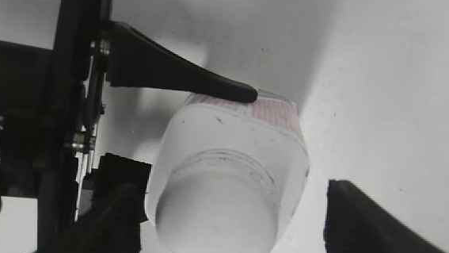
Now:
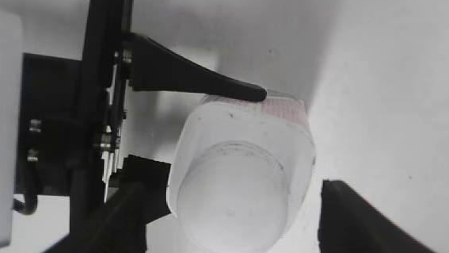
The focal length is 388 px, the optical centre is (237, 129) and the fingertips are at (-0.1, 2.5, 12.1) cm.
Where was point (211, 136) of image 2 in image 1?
[197, 142]
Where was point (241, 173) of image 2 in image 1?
[229, 188]
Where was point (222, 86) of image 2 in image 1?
[210, 84]
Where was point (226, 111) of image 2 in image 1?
[213, 115]
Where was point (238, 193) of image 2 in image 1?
[224, 210]
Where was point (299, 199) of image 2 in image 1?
[289, 214]
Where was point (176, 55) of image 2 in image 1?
[160, 48]
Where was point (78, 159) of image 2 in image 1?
[46, 159]
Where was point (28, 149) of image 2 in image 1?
out of view
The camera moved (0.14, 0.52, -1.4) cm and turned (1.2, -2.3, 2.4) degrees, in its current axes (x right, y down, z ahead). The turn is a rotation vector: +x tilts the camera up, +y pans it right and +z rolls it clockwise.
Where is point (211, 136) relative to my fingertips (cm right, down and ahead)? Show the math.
Match in image 1: (197, 142)
Lens distortion: small, but there's too little parallax to triangulate reliably
Depth ≈ 15.2 cm
Right of the camera = (x − centre x) × depth / focal length = (211 − 237) × 15.2 / 388 = -1.0 cm
Down from the camera = (y − centre y) × depth / focal length = (136 − 129) × 15.2 / 388 = 0.3 cm
From the fingertips = (right, down, depth) − fingertips = (-1.0, 0.3, 15.2) − (-0.1, 2.5, 12.1) = (-0.9, -2.2, 3.1) cm
Is that point where the fingertips would close? no
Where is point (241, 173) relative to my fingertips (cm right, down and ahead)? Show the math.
Match in image 1: (229, 188)
Lens distortion: small
With the camera's turn undone = (229, 188) rotated by (-1.2, 2.3, -2.4) degrees = (247, 196)
Disparity in y = 196 − 173 = 23 px
Pixels from centre = 196 − 129 = 67 px
Depth = (focal length × move down − pixels from centre × move ahead) / disparity = (388 × 0.52 − 67 × (-1.4)) / 23 = (201.76 − (-93.8)) / 23 = 295.56 / 23 = 12.9 cm
Right of the camera = (x − centre x) × depth / focal length = (241 − 237) × 12.9 / 388 = 0.1 cm
Down from the camera = (y − centre y) × depth / focal length = (173 − 129) × 12.9 / 388 = 1.5 cm
From the fingertips = (right, down, depth) − fingertips = (0.1, 1.5, 12.9) − (-0.1, 2.5, 12.1) = (0.2, -1.0, 0.8) cm
Is that point where the fingertips would close? maybe
